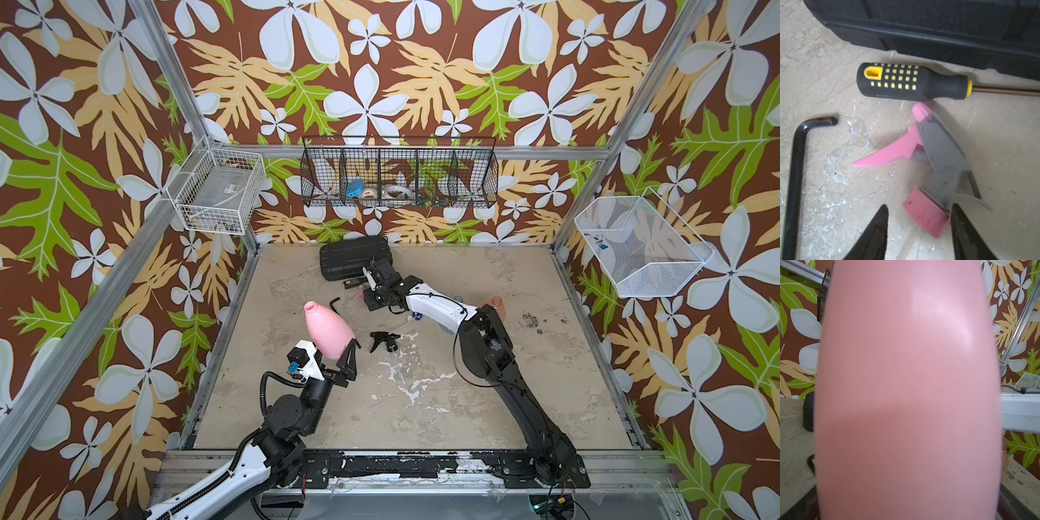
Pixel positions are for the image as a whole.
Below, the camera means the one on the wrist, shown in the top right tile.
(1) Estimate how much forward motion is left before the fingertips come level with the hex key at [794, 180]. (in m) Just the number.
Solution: 0.038
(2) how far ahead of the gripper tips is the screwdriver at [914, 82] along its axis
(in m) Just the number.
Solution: 0.056
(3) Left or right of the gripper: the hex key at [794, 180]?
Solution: left
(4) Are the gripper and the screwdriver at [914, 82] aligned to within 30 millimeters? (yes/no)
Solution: no
